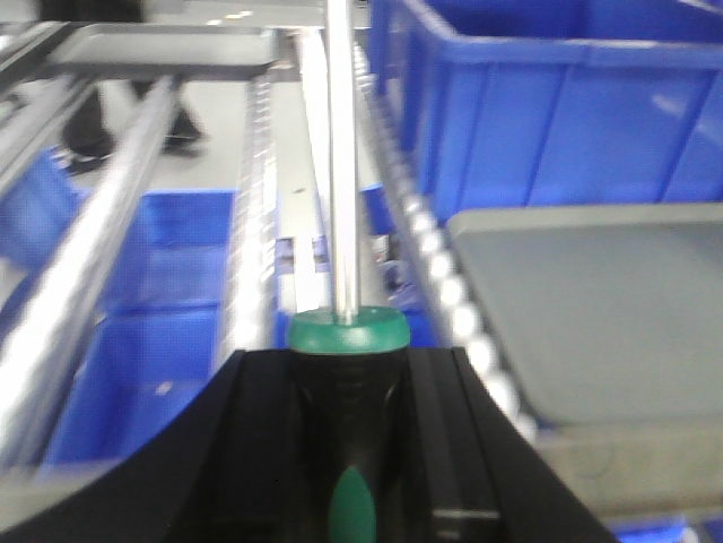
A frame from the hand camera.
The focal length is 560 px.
Is there a screwdriver in view? Write 1 for yes and 0 for no.
1
